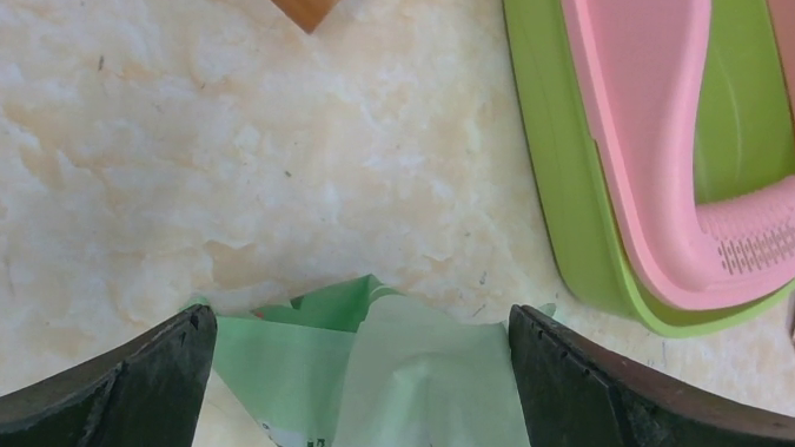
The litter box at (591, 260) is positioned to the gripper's right.
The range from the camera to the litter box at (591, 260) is 37.0 centimetres.
